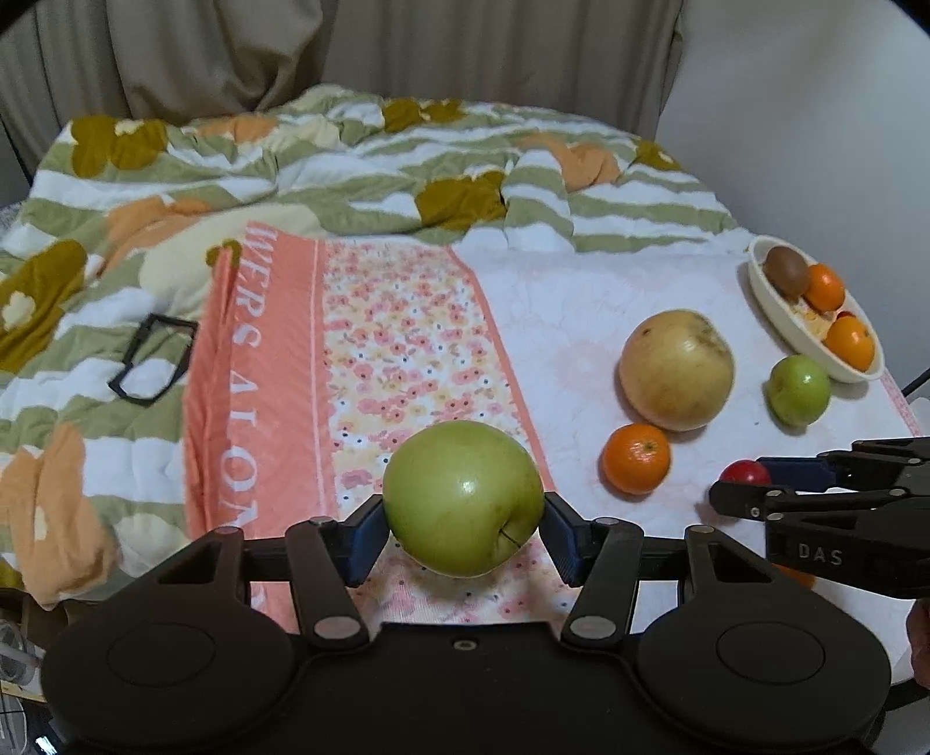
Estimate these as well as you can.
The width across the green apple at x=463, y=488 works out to two inches.
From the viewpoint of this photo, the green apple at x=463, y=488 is five inches away.
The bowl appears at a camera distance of twelve inches.
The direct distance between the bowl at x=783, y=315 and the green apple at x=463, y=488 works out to thirteen inches.
